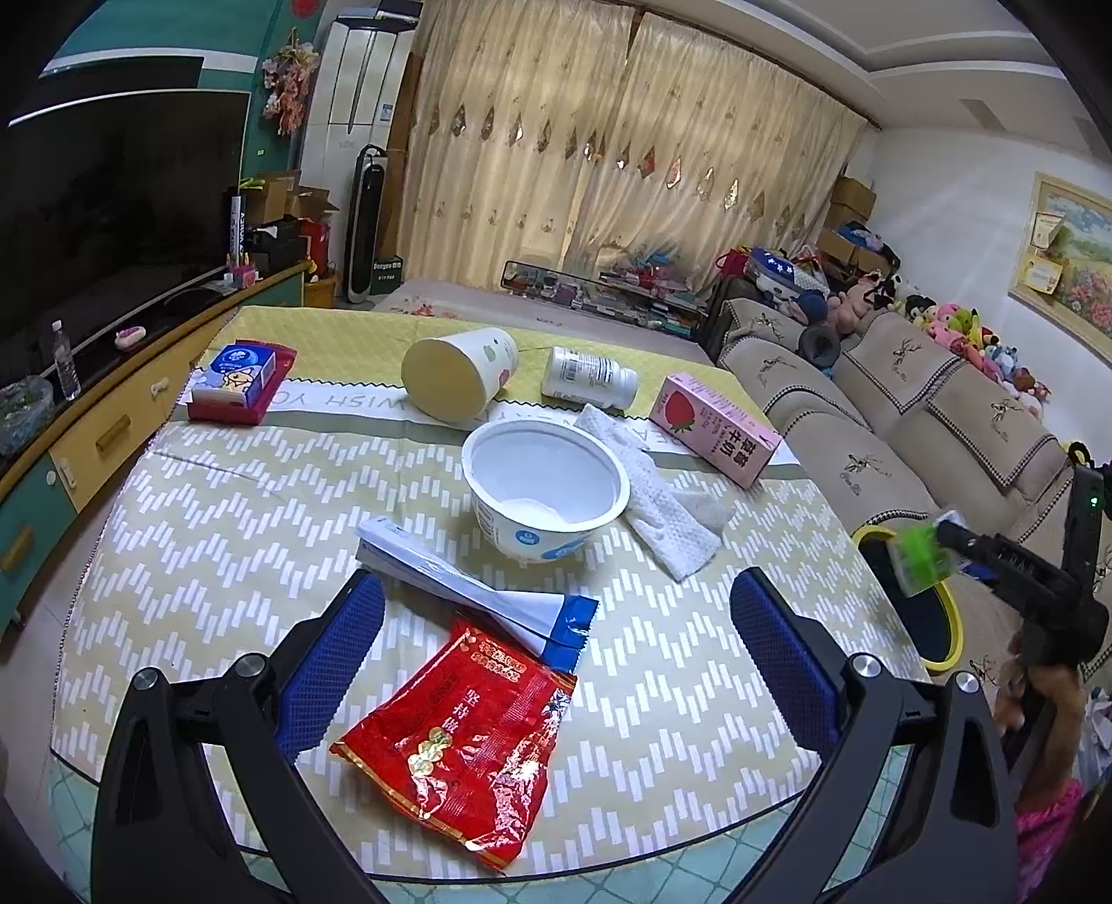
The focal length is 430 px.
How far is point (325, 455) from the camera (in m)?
0.270
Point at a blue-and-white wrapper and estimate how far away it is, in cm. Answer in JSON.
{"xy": [480, 592], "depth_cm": 18.7}
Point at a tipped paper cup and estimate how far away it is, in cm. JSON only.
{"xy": [459, 376], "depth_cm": 31.1}
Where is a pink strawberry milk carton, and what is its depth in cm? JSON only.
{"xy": [716, 428], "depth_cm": 36.9}
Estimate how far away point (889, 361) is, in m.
1.571
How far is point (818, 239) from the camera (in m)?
2.263
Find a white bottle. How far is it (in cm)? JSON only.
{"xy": [588, 376], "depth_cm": 37.9}
